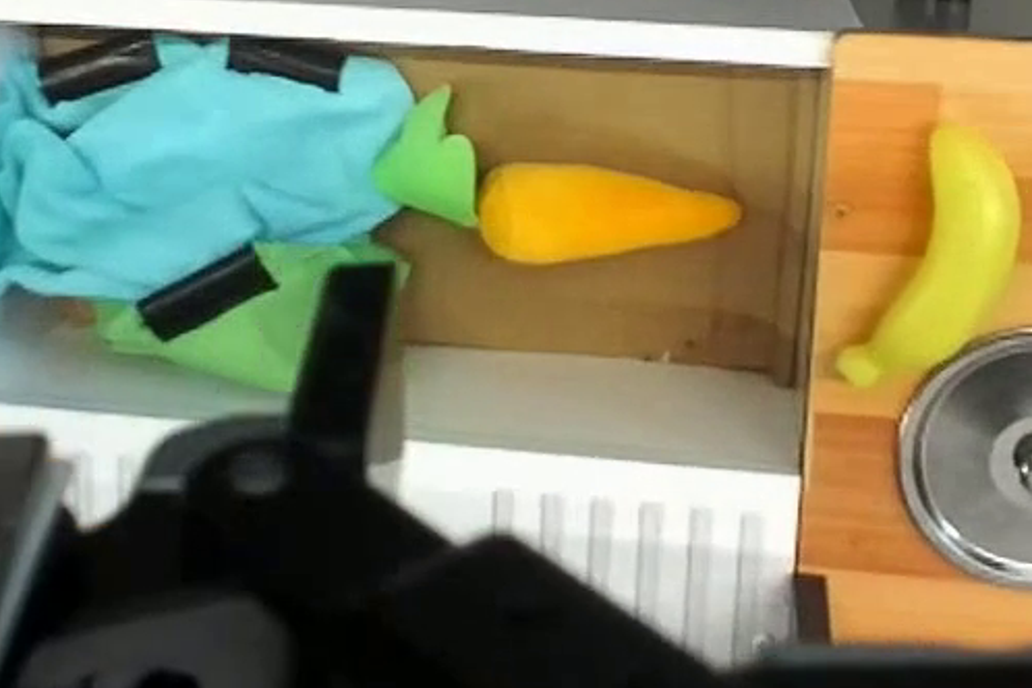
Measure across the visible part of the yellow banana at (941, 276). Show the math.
Real size ≈ 8.9 cm
Edge pixels: (897, 381), (995, 150)
Size in the image = √((995 - 897)² + (381 - 150)²) = 251 px
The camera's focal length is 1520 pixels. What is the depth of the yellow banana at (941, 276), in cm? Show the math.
Depth = focal length × real size / size in the image = 1520 × 8.9 / 251 = 53.9 cm
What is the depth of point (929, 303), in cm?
51.8
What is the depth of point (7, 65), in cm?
63.0
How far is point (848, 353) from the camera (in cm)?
54.2
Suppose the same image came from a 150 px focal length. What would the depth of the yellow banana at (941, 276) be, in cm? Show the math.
Depth = focal length × real size / size in the image = 150 × 8.9 / 251 = 5.3 cm
